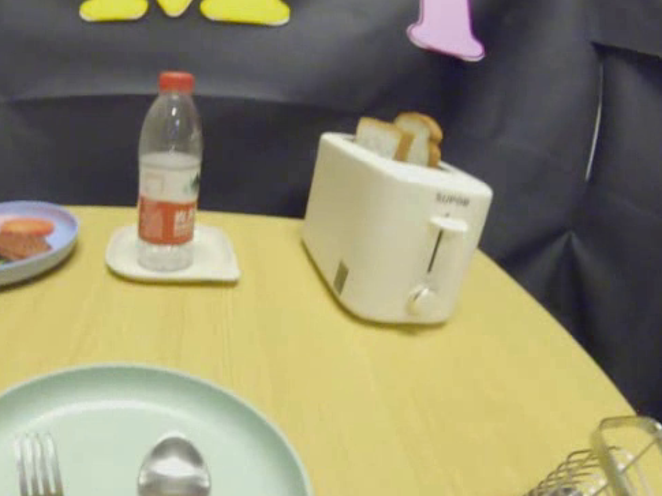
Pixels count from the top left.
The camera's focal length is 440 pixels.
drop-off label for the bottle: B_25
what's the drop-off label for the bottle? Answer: The bottle's drop-off label is B_25.
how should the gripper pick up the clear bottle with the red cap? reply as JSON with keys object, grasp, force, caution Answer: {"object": "clear bottle with red cap", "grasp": "close around the body from the side and keep it upright", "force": "gentle", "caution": "thin plastic can crush if squeezed hard"}
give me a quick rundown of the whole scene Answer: A light wood-look table is set with a white toaster holding bread, a clear bottle with a red cap on a white tray, and a pale green plate with a fork and spoon. A bluish plate with food sits at the left edge and a wire item is partly visible at the lower right. Dark fabric hangs behind the table with some colourful cutouts on it.
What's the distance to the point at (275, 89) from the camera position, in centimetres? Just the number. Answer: 68.4
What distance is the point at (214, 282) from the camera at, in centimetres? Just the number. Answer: 43.6
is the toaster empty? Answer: No, there's bread in it.
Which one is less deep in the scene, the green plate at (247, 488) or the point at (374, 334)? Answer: green plate at (247, 488)
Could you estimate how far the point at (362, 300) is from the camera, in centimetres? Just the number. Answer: 41.1
